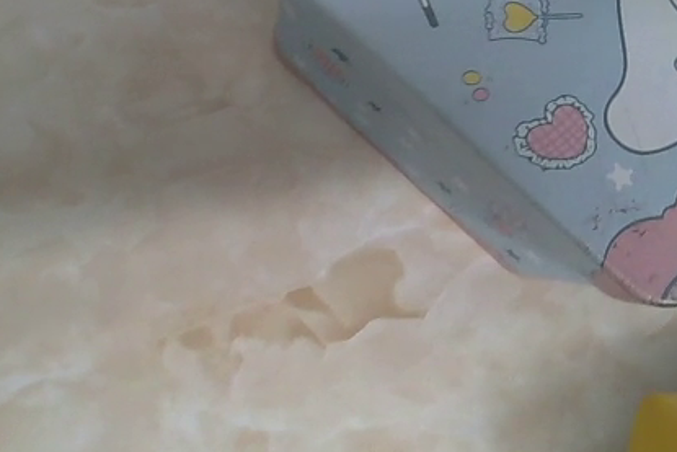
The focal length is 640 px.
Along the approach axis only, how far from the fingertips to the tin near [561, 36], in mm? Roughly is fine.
76

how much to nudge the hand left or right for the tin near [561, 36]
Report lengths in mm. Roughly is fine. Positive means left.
-56

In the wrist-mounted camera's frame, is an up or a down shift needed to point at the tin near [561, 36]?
up

